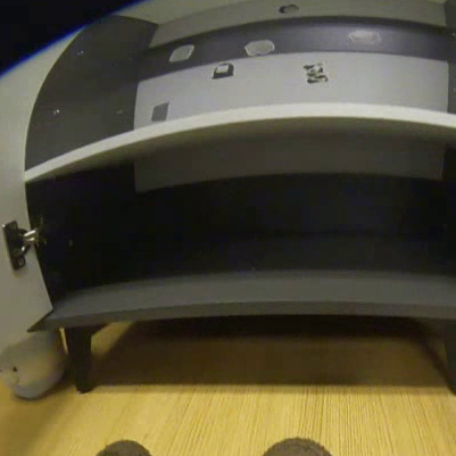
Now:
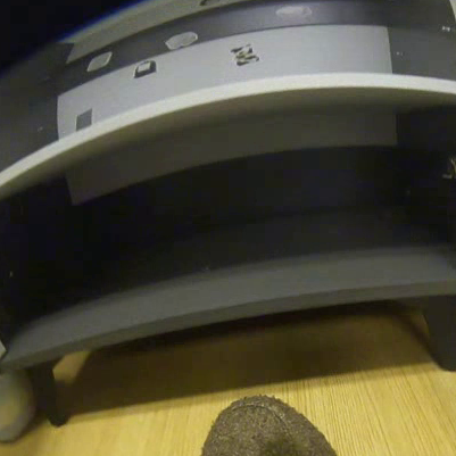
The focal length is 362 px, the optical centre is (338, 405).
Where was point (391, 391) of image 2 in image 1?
[404, 405]
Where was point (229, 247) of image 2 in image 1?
[275, 254]
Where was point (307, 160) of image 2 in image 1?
[359, 185]
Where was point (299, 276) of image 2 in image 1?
[338, 288]
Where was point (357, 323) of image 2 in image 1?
[381, 342]
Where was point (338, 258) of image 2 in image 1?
[374, 277]
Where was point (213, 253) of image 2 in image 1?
[260, 257]
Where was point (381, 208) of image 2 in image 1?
[420, 239]
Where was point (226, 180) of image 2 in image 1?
[282, 193]
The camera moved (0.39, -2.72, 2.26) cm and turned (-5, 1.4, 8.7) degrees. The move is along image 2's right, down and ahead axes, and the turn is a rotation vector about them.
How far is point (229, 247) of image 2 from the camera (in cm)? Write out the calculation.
In image 1: (275, 254)
Lens distortion: too large to triangulate
Depth by eye: about 37.6 cm
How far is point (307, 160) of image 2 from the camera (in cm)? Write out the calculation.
In image 1: (359, 185)
Lens distortion: too large to triangulate
Depth by eye: about 41.5 cm
